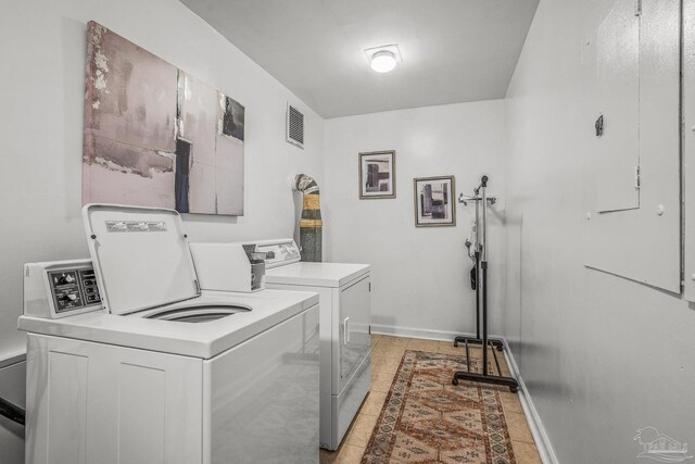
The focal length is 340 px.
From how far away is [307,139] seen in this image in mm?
3562

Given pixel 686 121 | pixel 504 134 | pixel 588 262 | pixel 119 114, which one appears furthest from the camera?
pixel 504 134

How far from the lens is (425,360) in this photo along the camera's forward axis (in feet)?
10.1

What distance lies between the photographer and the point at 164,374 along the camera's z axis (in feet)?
3.07

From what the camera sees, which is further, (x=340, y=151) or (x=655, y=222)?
(x=340, y=151)

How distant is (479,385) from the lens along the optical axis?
2613mm

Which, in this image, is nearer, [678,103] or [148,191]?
[678,103]

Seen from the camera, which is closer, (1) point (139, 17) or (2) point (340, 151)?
(1) point (139, 17)

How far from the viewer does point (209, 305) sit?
4.95 ft

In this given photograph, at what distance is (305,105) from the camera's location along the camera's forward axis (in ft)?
11.6

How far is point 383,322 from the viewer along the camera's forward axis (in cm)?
383

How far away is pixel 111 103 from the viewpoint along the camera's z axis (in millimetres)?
1506

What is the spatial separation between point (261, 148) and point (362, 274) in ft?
4.28

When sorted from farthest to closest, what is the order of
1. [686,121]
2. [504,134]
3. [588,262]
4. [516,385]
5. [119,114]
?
[504,134]
[516,385]
[119,114]
[588,262]
[686,121]

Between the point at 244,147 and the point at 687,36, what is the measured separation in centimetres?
232

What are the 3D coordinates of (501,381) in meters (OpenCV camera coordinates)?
(1.13, 1.10, 2.48)

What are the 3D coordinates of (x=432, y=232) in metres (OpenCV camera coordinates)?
(0.92, 0.00, 3.65)

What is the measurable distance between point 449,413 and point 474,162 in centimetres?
239

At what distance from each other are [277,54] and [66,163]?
169 centimetres

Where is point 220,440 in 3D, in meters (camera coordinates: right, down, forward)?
(-0.35, 0.58, 0.95)

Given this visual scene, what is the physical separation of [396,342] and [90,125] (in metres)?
3.13

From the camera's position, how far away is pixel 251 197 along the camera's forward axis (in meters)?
2.58

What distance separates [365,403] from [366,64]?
2541 millimetres
